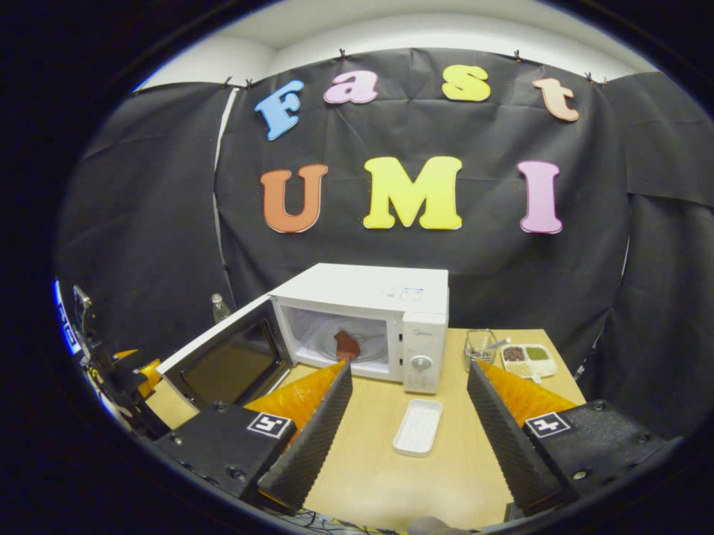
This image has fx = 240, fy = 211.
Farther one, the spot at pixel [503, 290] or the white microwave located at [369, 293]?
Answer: spot at pixel [503, 290]
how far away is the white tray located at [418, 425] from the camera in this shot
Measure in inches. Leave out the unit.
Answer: 15.2
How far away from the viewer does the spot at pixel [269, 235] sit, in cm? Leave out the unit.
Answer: 101.1
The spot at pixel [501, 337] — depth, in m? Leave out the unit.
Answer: 0.676
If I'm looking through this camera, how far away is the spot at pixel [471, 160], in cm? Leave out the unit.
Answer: 69.8
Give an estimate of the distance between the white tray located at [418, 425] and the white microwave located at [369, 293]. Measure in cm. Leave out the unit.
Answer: 35.8
